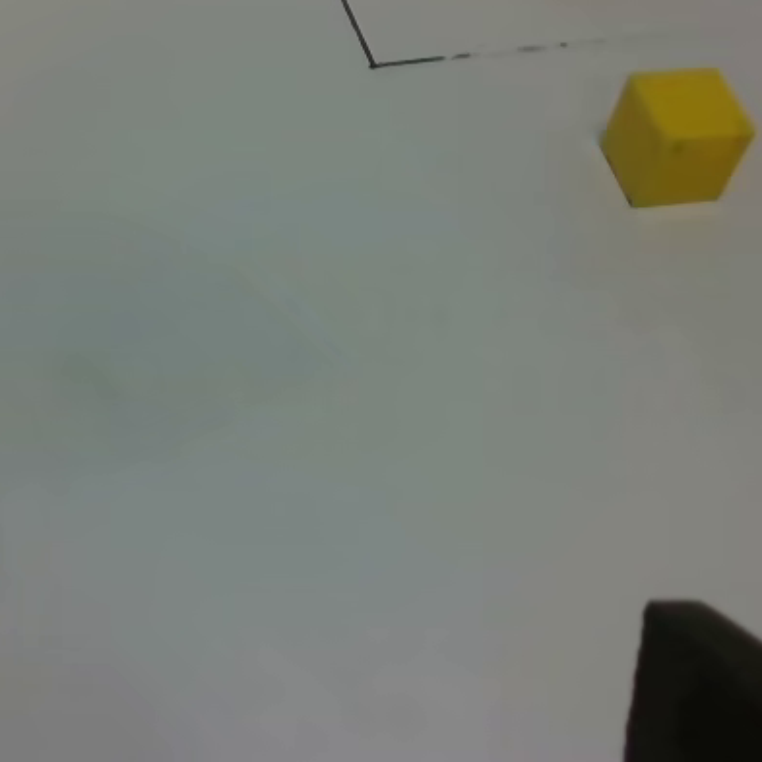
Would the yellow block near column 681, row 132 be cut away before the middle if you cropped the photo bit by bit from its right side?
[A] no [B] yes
[B] yes
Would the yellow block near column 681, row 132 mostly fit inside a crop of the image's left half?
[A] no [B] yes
[A] no
